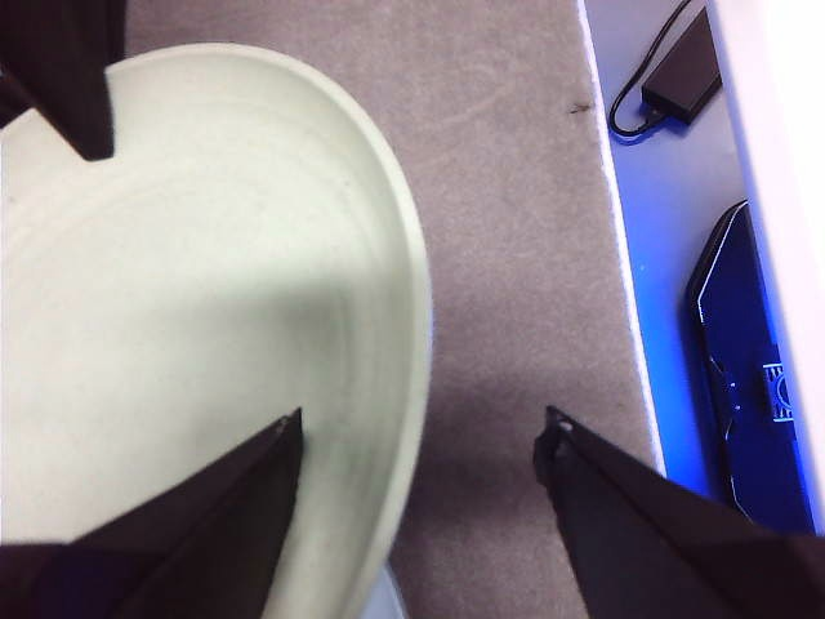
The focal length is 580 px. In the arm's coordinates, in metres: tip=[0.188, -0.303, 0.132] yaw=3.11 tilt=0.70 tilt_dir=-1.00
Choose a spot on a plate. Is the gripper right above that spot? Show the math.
Plate: at (219, 277)
Where the gripper would land: (421, 428)
Error right in the picture ≈ -0.067 m
Error up in the picture ≈ 0.044 m
Picture right, in the arm's axes = (cos(yaw), sin(yaw)) = (cos(3.11), sin(3.11)) = (-1.000, 0.032)
Picture up, in the arm's axes = (-sin(yaw), cos(yaw)) = (-0.032, -1.000)
Move = error right × picture right + error up × picture up = -0.067 × (-1.000, 0.032) + 0.044 × (-0.032, -1.000) = (0.066, -0.046) m
New position = tip + move = (0.188, -0.303) + (0.066, -0.046) = (0.254, -0.349) m
Distance to move = √(0.066² + (-0.046)²) = 0.080 m
Lined up (within 0.02 m)? 0.080 ≥ 0.02, so no
